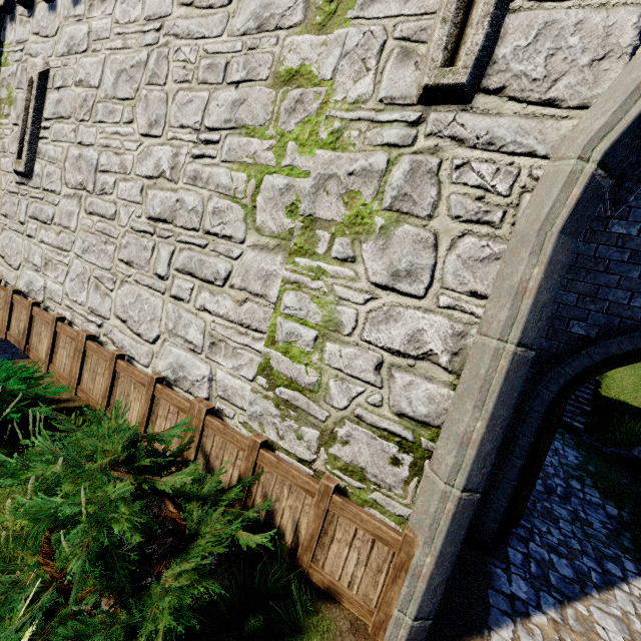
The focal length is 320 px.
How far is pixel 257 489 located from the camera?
12.8 feet

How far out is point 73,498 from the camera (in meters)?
2.38

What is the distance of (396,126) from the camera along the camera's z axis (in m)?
3.33

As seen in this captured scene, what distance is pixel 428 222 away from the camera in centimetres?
317

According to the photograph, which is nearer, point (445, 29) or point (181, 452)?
point (445, 29)

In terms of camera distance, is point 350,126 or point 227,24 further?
point 227,24

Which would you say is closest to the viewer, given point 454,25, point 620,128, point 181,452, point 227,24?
point 620,128

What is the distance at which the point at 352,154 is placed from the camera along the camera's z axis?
3551 millimetres

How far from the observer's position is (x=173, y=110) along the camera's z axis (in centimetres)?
495

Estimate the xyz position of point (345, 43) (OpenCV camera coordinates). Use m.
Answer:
(0.28, -3.15, 3.64)

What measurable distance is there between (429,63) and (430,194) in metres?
1.22

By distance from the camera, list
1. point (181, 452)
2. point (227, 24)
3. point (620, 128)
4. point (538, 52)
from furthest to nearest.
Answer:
point (227, 24), point (181, 452), point (538, 52), point (620, 128)

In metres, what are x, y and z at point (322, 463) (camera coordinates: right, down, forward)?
(0.02, 1.63, 3.66)

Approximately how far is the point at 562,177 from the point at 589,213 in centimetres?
35

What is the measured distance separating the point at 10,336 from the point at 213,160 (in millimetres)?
6287

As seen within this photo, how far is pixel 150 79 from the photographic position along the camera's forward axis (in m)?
5.22

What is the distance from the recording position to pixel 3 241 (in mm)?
7648

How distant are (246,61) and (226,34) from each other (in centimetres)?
63

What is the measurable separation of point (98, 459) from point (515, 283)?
3.89 meters

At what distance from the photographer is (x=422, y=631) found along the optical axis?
9.91ft

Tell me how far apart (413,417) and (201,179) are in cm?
426

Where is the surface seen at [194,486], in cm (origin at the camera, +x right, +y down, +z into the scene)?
(-127, 168, 325)

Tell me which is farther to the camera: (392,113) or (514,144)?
(392,113)
